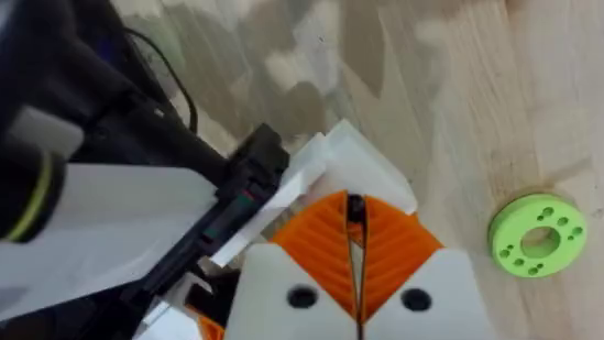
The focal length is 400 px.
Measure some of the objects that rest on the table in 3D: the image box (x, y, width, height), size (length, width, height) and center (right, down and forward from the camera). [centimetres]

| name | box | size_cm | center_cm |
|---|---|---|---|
| green plastic ring | [488, 194, 98, 83] | [8.8, 8.4, 2.1] | [22.3, 6.0, 36.4] |

